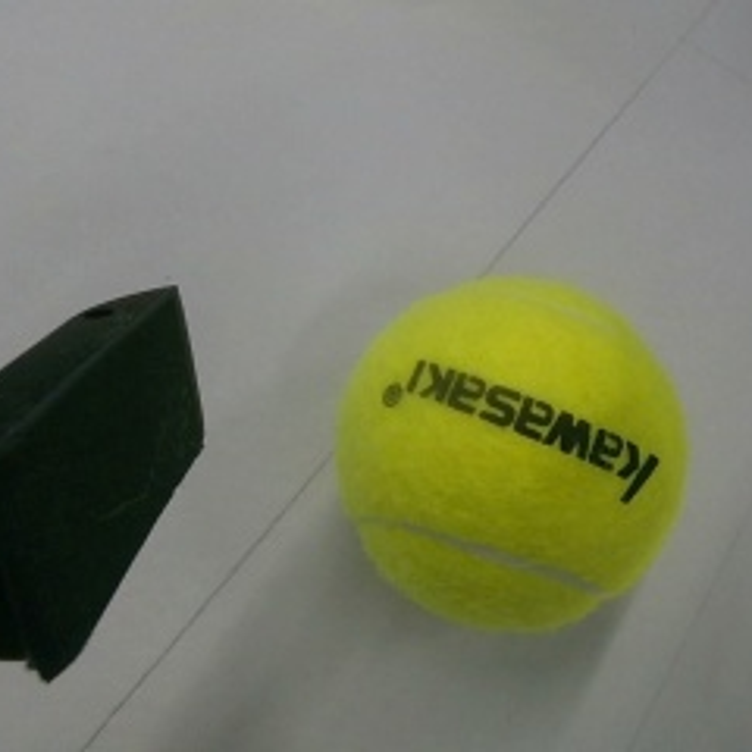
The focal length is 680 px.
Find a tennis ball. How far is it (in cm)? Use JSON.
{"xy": [512, 446], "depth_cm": 10.2}
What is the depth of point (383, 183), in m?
0.190
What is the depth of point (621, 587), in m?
0.116
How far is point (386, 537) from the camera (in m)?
0.113
